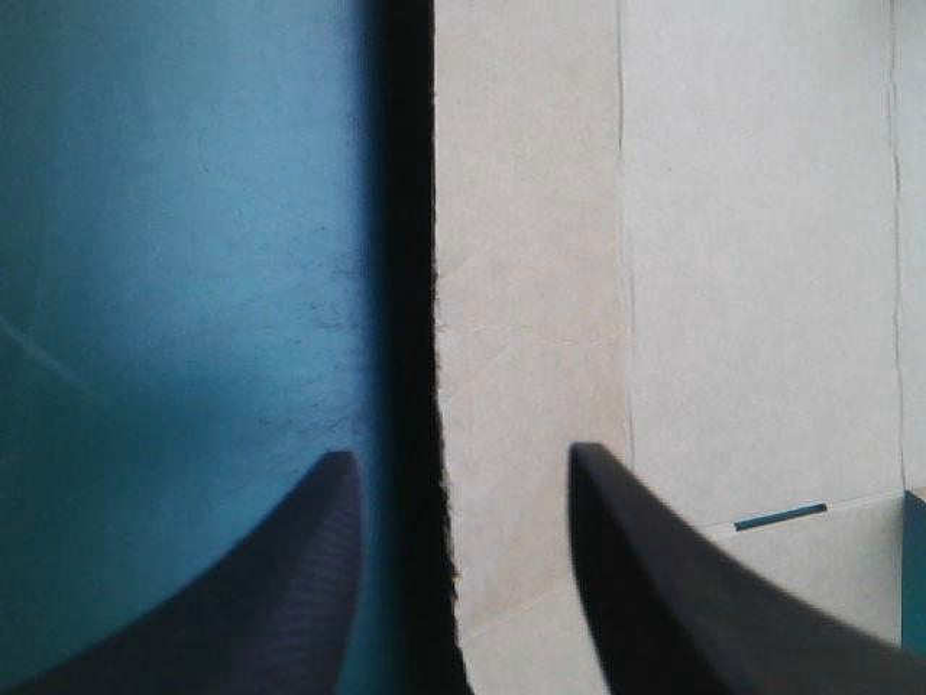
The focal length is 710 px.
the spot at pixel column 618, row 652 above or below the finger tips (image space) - Below
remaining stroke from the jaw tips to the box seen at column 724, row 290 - 7.5 inches
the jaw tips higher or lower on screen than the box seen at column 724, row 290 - Lower
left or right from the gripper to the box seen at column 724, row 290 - Right
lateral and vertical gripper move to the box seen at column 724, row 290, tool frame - 4.5 inches to the right; 1.1 inches down
